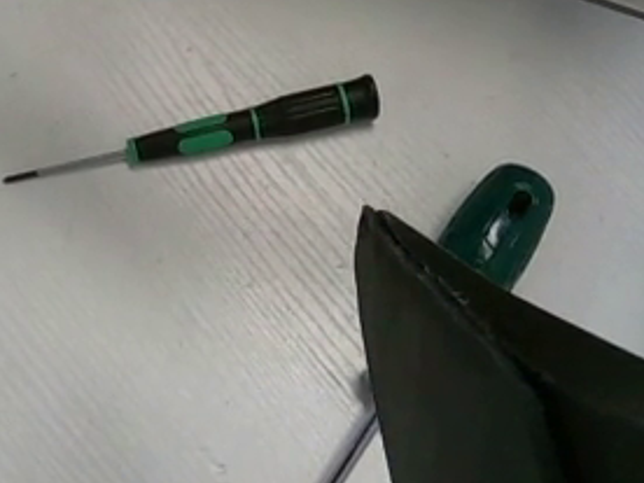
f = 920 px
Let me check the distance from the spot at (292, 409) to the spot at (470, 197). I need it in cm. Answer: 10.0
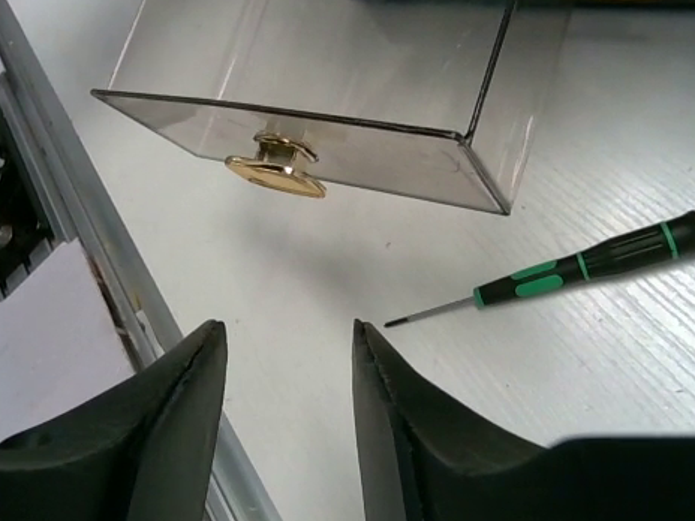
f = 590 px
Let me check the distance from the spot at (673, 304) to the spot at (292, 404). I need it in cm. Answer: 18.8
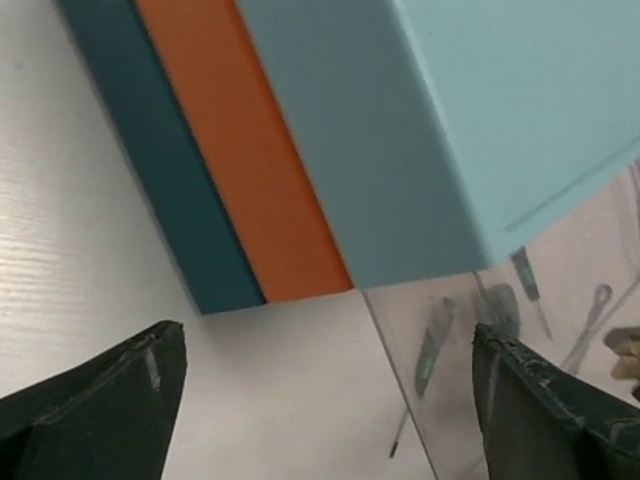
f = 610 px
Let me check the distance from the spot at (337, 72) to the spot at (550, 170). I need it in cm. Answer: 9.9
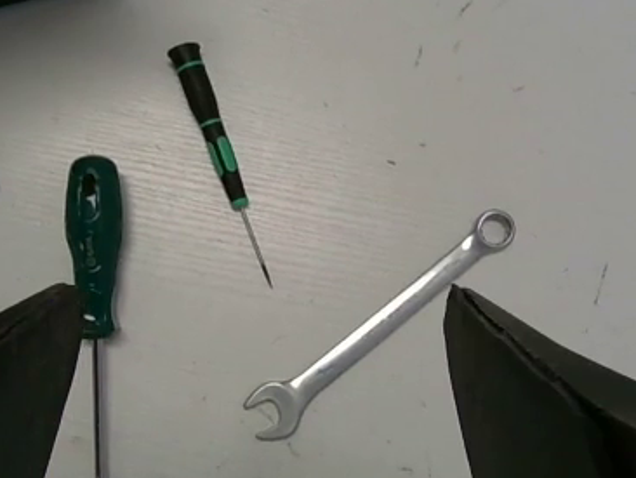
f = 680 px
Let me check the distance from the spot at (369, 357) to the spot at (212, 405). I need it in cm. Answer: 9.1
